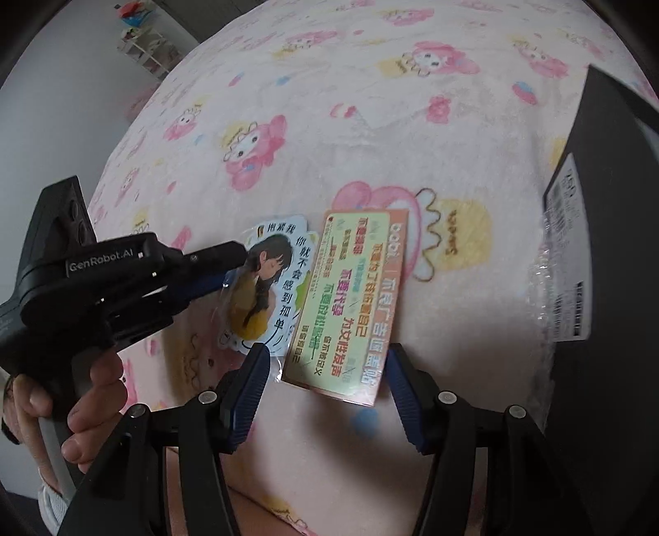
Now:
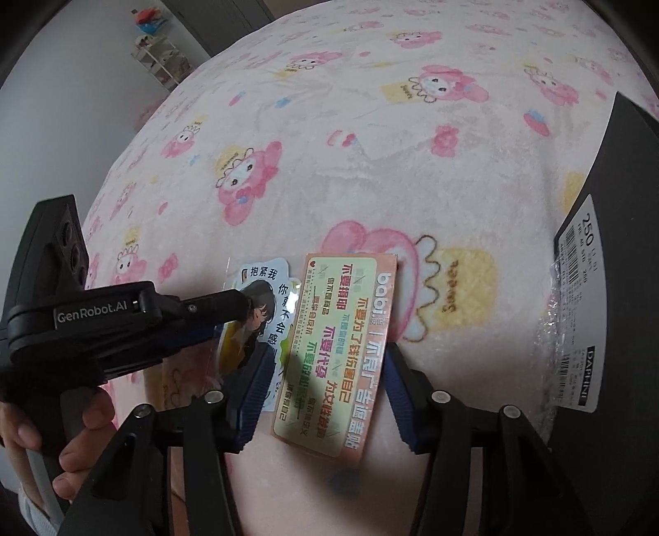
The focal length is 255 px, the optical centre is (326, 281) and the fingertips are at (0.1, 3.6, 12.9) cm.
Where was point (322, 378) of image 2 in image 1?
[339, 315]
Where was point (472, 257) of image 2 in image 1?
[468, 208]
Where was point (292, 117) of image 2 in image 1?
[294, 93]
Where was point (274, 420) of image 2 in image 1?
[287, 364]
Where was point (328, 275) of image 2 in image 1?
[345, 227]
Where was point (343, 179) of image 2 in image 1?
[348, 146]
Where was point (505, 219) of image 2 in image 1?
[496, 176]
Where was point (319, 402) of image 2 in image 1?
[335, 340]
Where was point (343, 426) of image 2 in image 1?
[360, 360]
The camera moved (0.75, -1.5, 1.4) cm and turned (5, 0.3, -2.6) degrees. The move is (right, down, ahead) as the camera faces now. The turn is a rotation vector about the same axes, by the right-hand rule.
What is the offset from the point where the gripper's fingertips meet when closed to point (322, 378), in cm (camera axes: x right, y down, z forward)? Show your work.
Same point in image 1: (339, 315)
Lens distortion: too large to triangulate
Estimated depth: about 12.3 cm
Right of the camera: about -0.2 cm
Down from the camera: about 4.9 cm
Offset = (right, down, depth) - fingertips = (-0.2, 4.9, 12.3) - (0.1, 3.6, 12.9) = (-0.3, 1.3, -0.6) cm
Between the fingers? maybe
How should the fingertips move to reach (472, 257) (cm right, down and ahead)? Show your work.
Same point in image 1: (468, 208)
Lens distortion: too large to triangulate
Estimated depth: about 11.5 cm
Right of the camera: about 7.5 cm
Down from the camera: about -1.2 cm
Offset = (right, down, depth) - fingertips = (7.5, -1.2, 11.5) - (0.1, 3.6, 12.9) = (7.4, -4.8, -1.4) cm
Between the fingers? no
